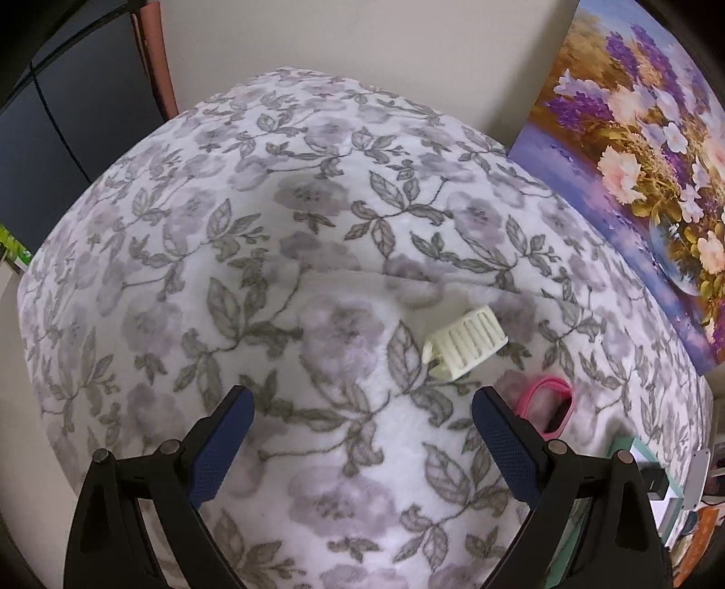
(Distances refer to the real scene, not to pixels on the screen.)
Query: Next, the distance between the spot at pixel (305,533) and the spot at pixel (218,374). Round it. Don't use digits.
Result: Thirteen centimetres.
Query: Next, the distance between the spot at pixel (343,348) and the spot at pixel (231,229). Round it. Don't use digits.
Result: Fifteen centimetres.
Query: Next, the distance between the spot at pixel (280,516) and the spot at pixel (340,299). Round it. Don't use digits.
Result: Seventeen centimetres.
